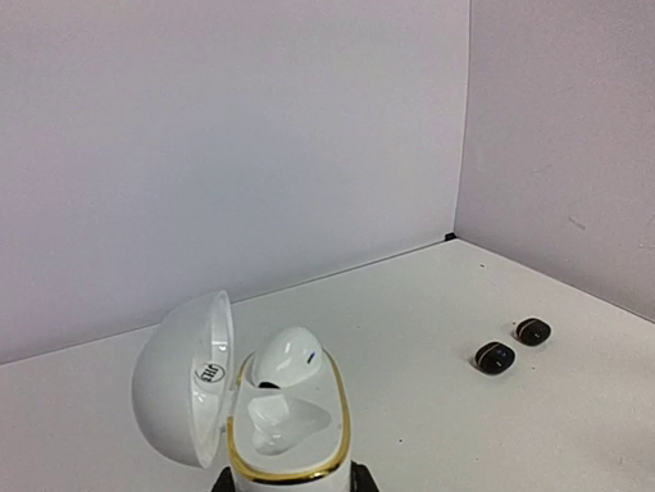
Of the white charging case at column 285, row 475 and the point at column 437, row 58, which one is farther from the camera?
the point at column 437, row 58
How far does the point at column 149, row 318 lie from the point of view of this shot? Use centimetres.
62.1 cm
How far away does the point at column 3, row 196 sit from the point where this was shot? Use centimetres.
43.8 cm
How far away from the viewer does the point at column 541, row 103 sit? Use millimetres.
769 mm
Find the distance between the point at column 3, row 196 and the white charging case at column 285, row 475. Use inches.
22.0 in
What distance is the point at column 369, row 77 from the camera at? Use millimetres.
722 mm
